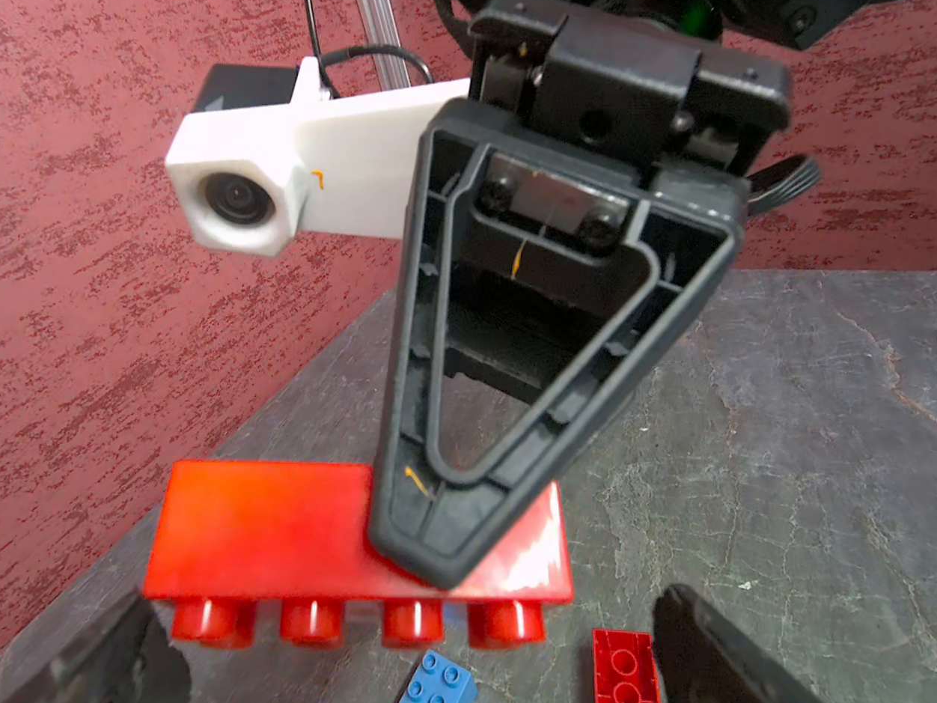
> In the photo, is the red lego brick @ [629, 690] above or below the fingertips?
In the photo, the red lego brick @ [629, 690] is below the fingertips.
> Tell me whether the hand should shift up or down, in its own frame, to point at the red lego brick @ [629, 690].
You'd move down.
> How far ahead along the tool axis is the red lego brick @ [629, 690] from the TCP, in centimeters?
Close to 9.4 cm.
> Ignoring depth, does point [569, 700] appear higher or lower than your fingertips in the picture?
In the picture, point [569, 700] appears lower than the fingertips.
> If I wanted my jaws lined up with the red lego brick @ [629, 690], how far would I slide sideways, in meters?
Roughly 0.118 m to the right.
